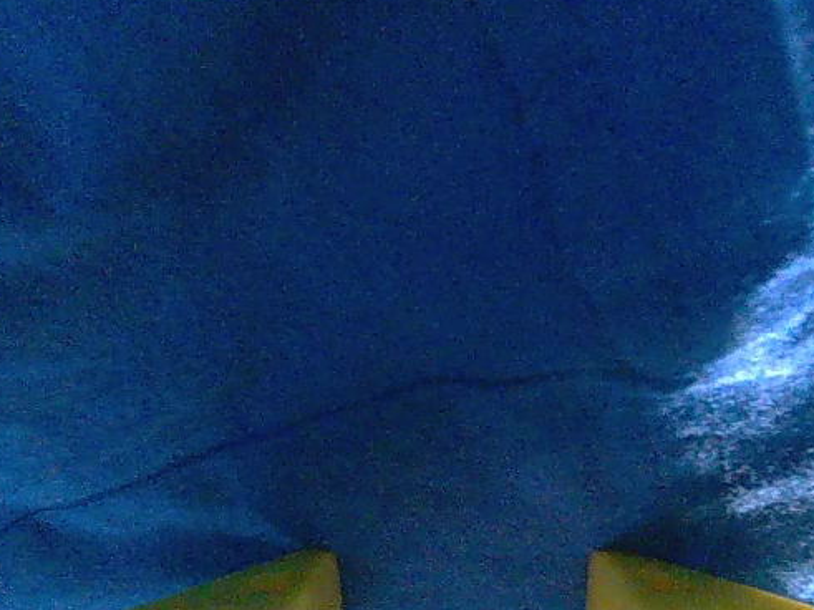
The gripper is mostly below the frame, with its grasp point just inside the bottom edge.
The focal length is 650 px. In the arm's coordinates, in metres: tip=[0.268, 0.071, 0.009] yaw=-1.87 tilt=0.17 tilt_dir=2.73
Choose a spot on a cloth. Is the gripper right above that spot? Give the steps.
Cloth: pixel (461, 266)
Going straight down, the gripper lands at: (464, 580)
Offset right in the picture ≈ 0.000 m
Offset up in the picture ≈ 0.051 m
Picture right, in the arm's axes = (cos(yaw), sin(yaw)) = (cos(-1.87), sin(-1.87)) = (-0.295, -0.956)
Picture up, in the arm's axes = (-sin(yaw), cos(yaw)) = (0.956, -0.295)
Move = offset right × picture right + offset up × picture up = 0.000 × (-0.295, -0.956) + 0.051 × (0.956, -0.295) = (0.049, -0.015) m
Target = tip + move = (0.268, 0.071) + (0.049, -0.015) = (0.317, 0.056) m
Distance to move = √(0.049² + (-0.015)²) = 0.051 m
Lined up (within 0.02 m)? 0.051 ≥ 0.02, so no
